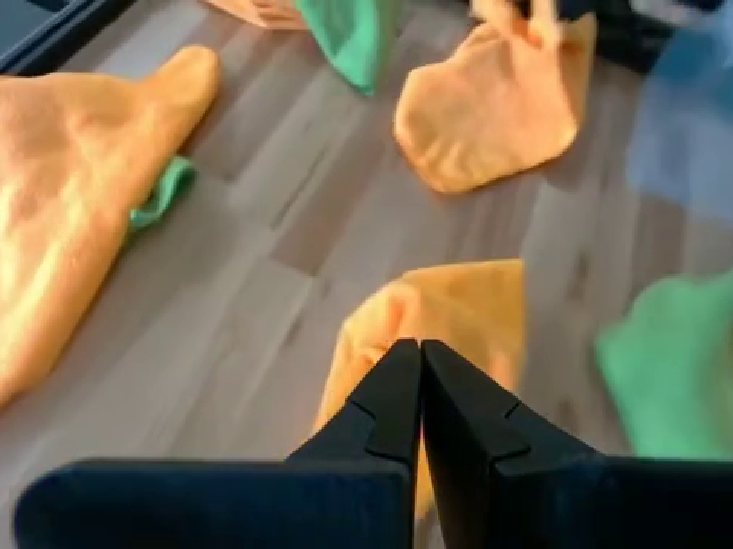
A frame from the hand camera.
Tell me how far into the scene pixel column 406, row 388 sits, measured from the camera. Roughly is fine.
Approximately 8 centimeters.
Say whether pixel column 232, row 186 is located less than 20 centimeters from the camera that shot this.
No.
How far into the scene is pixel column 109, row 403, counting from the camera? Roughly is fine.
Around 30 centimeters.
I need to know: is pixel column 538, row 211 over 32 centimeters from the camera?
Yes.
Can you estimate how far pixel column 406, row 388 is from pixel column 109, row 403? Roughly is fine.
About 28 centimeters apart.
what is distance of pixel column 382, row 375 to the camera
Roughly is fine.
Somewhere near 8 centimeters.
